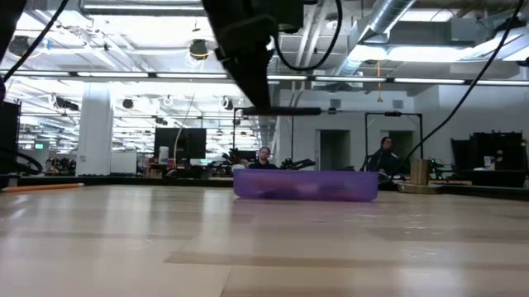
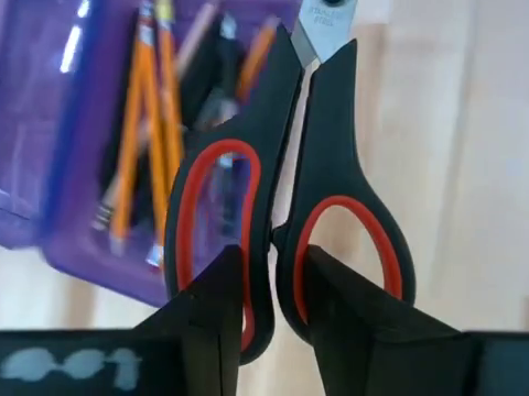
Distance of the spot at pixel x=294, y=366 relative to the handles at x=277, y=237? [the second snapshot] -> 14.8 centimetres
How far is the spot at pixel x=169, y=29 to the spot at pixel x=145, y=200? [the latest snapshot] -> 12.2 centimetres
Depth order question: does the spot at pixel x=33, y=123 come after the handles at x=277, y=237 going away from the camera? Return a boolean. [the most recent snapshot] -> true
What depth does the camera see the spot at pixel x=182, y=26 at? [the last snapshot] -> 25.0 centimetres
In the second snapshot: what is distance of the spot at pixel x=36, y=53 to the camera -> 28.8 centimetres
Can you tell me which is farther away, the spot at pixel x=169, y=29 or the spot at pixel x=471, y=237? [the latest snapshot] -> the spot at pixel x=169, y=29
